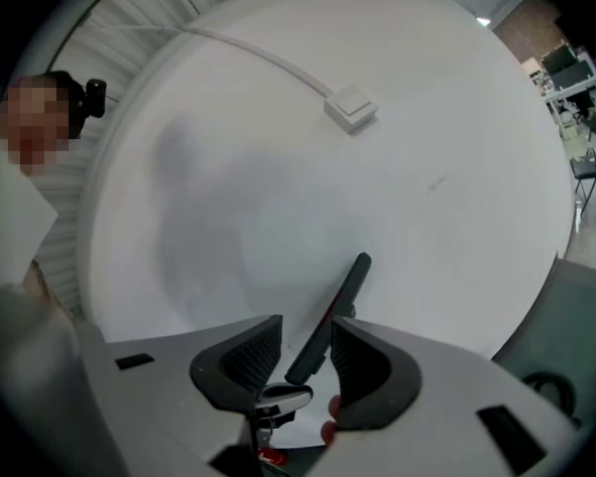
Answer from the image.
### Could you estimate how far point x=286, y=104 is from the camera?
roughly 31.0 cm

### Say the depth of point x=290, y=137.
roughly 32.0 cm

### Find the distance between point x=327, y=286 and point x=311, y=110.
roughly 43.0 cm

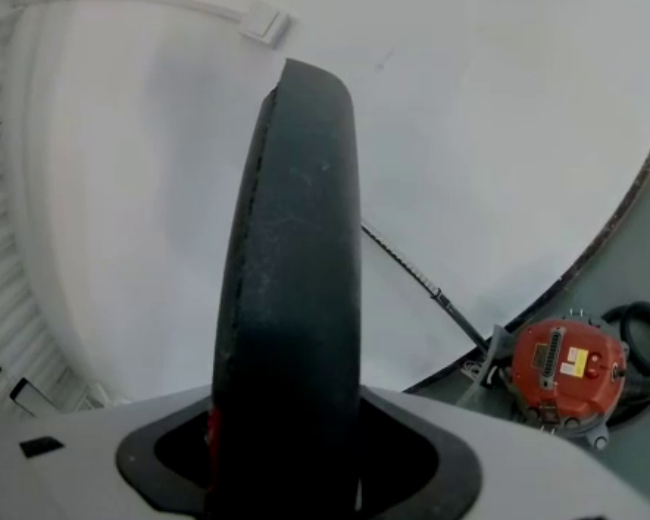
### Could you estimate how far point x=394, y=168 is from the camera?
roughly 53.3 cm

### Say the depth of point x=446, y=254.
roughly 64.8 cm

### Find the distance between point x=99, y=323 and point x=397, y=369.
roughly 170.5 cm

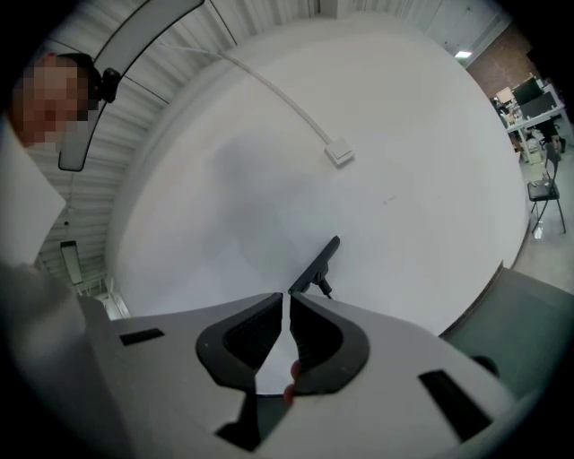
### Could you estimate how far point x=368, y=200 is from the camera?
roughly 49.5 cm

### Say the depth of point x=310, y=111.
roughly 49.7 cm

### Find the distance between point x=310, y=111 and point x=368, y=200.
roughly 46.8 cm

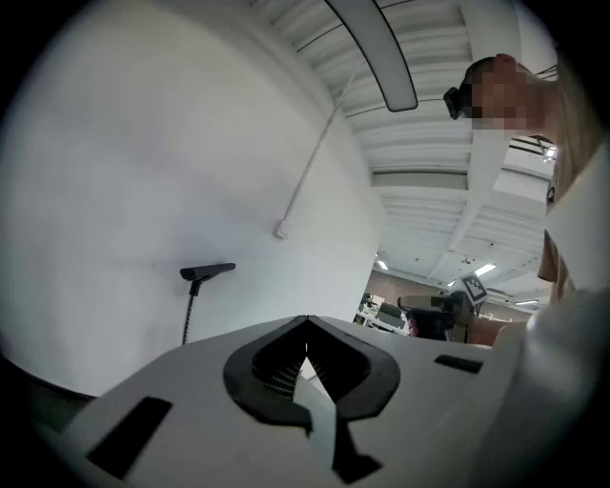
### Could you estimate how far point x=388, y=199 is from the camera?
roughly 201.8 cm

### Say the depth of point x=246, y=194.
roughly 64.5 cm

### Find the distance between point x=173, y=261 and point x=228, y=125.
roughly 64.2 cm

